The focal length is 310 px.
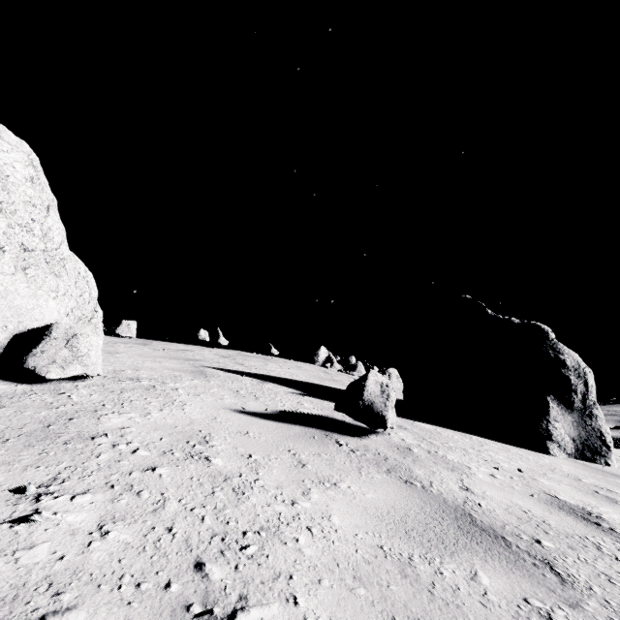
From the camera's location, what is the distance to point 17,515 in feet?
3.72

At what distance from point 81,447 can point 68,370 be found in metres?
1.45

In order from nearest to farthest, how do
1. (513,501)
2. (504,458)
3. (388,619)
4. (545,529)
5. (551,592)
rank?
(388,619) < (551,592) < (545,529) < (513,501) < (504,458)

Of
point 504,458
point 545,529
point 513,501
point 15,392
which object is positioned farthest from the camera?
point 504,458

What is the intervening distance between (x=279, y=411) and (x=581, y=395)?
5.16 metres

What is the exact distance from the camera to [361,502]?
70.2 inches

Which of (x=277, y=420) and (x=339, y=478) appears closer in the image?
(x=339, y=478)

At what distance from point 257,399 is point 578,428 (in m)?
5.19

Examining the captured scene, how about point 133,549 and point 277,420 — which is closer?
point 133,549

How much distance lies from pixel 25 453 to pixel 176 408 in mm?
1324

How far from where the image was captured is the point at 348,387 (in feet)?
10.8

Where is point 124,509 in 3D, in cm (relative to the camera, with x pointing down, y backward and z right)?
(83, -129, -77)

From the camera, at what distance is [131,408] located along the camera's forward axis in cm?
260

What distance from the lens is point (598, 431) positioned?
5.02m

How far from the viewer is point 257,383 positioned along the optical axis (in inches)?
206

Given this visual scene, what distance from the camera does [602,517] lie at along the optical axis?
223 centimetres

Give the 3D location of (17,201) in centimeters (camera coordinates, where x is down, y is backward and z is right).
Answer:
(-104, -300, -282)

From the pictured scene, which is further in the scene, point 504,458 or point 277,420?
point 504,458

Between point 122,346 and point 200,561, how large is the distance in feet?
22.7

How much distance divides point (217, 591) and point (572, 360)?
6350 mm

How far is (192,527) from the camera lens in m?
1.27

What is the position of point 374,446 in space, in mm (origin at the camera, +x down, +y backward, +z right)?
(1299, -2959, 615)

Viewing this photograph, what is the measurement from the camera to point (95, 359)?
306cm
